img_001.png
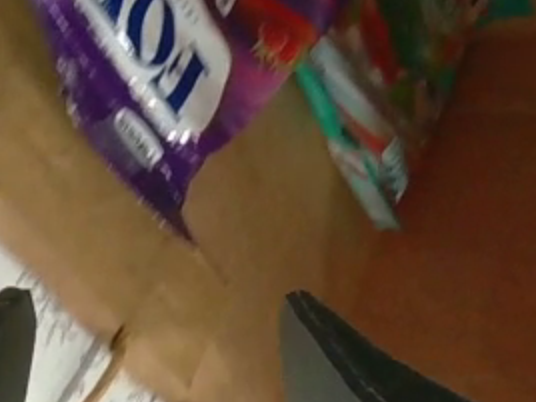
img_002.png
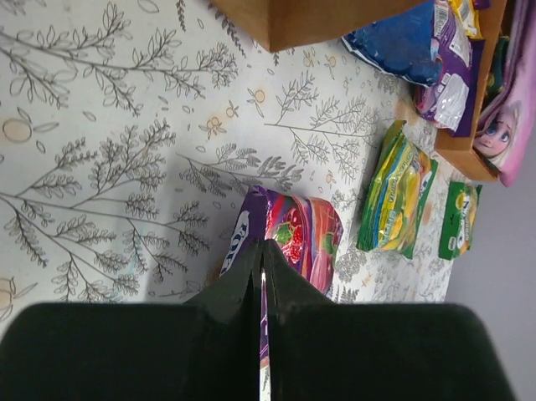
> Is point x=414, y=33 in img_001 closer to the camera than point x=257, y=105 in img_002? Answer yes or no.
No
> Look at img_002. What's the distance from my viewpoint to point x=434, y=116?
40.2 cm
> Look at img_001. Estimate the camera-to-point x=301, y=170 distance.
32.6 cm
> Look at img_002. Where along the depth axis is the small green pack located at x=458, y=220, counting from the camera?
56.8 cm
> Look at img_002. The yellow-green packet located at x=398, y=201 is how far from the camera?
33.3 cm
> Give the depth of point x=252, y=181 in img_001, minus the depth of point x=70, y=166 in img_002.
15.5 cm
